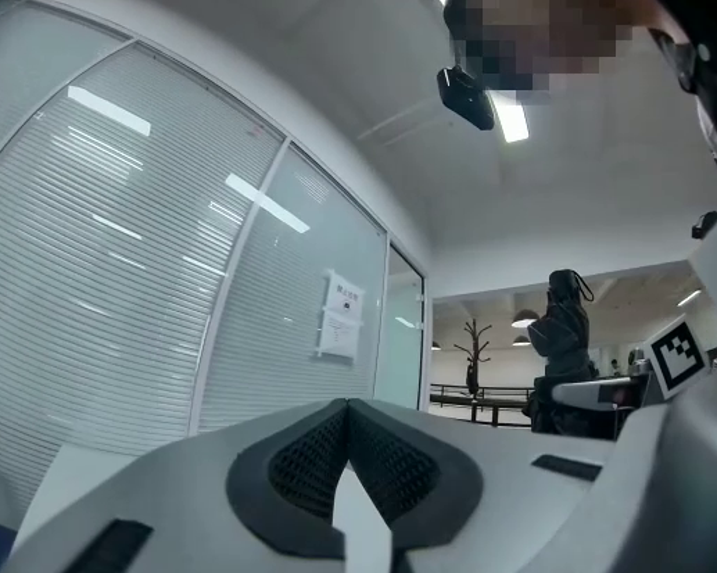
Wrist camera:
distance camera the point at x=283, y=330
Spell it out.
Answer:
Eight hundred fifty-two millimetres.
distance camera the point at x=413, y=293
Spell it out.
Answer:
Two thousand forty-six millimetres.
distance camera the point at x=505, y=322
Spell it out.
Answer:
Three thousand seven hundred forty-nine millimetres.
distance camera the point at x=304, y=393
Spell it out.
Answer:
Eight hundred eighty-two millimetres.
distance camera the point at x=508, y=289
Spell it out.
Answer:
One thousand eight hundred sixteen millimetres.
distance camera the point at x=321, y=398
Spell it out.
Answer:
Nine hundred fifty-one millimetres.
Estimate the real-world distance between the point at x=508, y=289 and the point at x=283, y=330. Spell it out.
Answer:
Two thousand forty millimetres.
